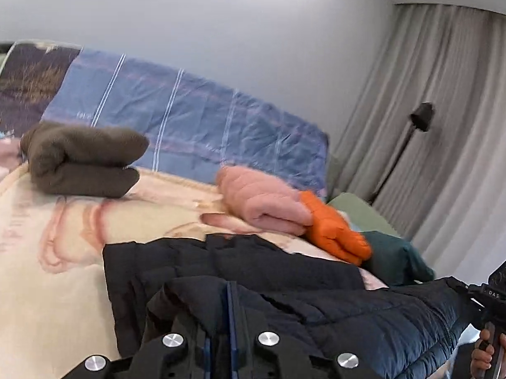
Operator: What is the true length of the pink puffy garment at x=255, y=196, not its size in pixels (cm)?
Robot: I'd say 33.1 cm.
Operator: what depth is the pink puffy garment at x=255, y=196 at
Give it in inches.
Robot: 26.4 in from the camera.
